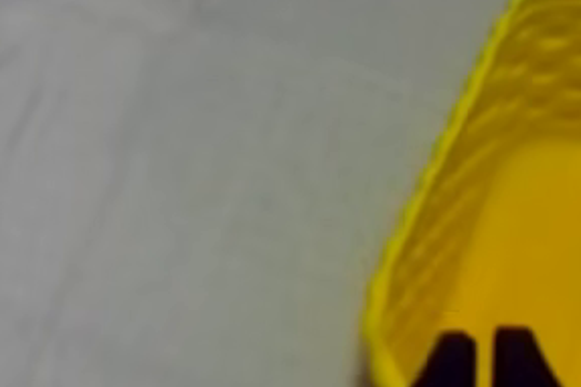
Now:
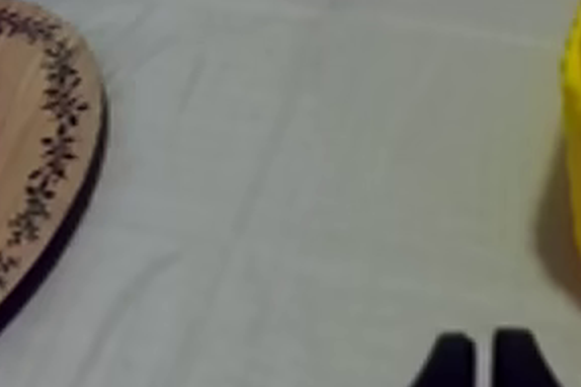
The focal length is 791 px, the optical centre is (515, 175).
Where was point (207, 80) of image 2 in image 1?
[43, 114]
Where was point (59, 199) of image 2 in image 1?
out of view
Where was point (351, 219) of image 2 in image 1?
[165, 329]
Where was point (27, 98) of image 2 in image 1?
out of view
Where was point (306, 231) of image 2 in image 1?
[117, 340]
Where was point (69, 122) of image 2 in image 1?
out of view
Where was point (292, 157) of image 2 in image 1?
[115, 236]
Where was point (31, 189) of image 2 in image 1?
out of view
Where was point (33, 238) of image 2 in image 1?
out of view
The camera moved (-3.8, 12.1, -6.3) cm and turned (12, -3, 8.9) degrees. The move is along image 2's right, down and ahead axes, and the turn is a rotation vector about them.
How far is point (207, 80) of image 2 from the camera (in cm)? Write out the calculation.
In image 1: (43, 114)
Lens distortion: too large to triangulate
Depth by eye ~ 38.7 cm
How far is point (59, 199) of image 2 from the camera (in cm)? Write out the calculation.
In image 1: out of view, so can't triangulate
Depth by eye ~ 30.0 cm
